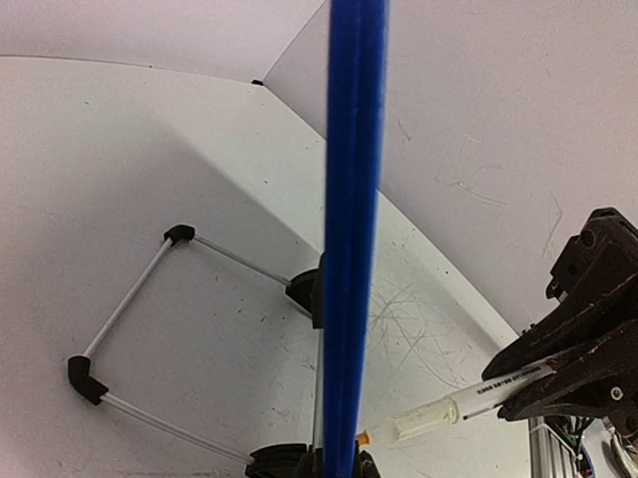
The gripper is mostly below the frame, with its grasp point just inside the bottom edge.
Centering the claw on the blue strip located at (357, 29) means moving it 0cm to the right and 10cm up.
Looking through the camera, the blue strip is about 4cm away.
